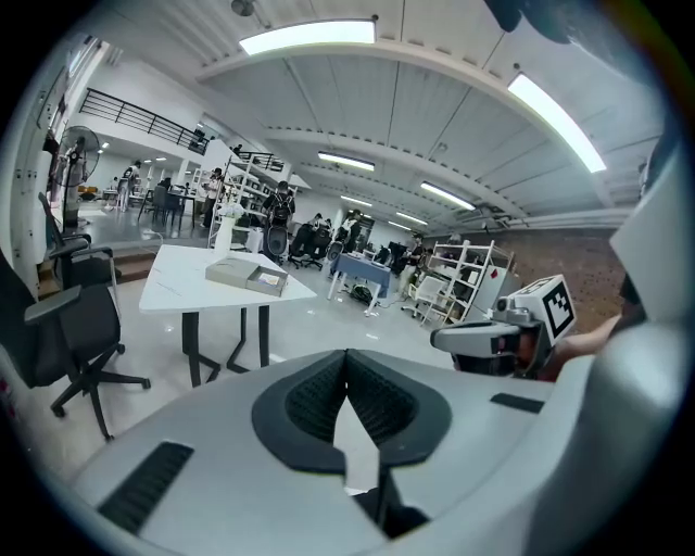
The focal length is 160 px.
**Is the spot at pixel (x=365, y=154) at less than 1.5 m from the camera? (yes/no)**
no

**So how far away from us is the spot at pixel (x=380, y=146) in this picture, in metres?**
Its depth is about 2.31 m.

**Looking from the camera, how much further away is the spot at pixel (x=302, y=214) than the spot at pixel (x=276, y=240), in metres?**
The spot at pixel (x=302, y=214) sits 2.14 m further back.

**Would you say the spot at pixel (x=328, y=210) or the spot at pixel (x=269, y=218) is farther from the camera?**
The spot at pixel (x=328, y=210) lies farther out.

**Guess how far the spot at pixel (x=316, y=312) is from the lens. (in metres)**
Its depth is about 2.01 m.

